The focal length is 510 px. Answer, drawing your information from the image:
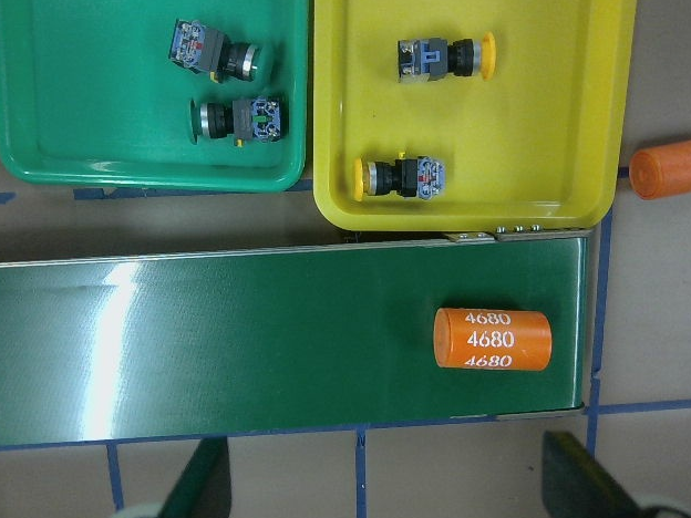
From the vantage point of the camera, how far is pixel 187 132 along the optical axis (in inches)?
17.80

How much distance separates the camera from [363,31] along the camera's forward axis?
1.454ft

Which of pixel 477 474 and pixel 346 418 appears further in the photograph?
pixel 477 474

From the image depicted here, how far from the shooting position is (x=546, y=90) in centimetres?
46.0

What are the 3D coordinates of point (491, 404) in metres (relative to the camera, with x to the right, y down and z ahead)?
(0.125, 0.125, 0.439)

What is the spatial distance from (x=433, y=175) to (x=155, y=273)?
0.243 m

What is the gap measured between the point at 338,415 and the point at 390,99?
280 millimetres

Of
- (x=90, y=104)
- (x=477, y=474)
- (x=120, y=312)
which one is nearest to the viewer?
(x=120, y=312)

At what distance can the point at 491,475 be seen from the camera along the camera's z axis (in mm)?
530

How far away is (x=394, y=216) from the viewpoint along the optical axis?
44.7cm

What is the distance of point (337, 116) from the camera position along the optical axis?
0.446 m

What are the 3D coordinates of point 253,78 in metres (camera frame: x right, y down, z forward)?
(-0.076, -0.150, 0.423)

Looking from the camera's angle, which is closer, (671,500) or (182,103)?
(182,103)

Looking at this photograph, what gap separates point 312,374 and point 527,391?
0.185 meters

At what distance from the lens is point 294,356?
0.422 meters

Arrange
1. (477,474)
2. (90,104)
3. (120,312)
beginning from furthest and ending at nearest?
(477,474) → (90,104) → (120,312)

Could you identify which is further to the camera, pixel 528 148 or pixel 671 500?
pixel 671 500

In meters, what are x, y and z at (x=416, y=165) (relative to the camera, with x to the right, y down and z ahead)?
(0.061, -0.080, 0.437)

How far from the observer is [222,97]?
1.472ft

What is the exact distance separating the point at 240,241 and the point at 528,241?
0.252 m

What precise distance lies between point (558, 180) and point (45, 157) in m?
0.460

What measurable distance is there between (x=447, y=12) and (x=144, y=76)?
269mm

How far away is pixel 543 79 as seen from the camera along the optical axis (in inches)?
18.01
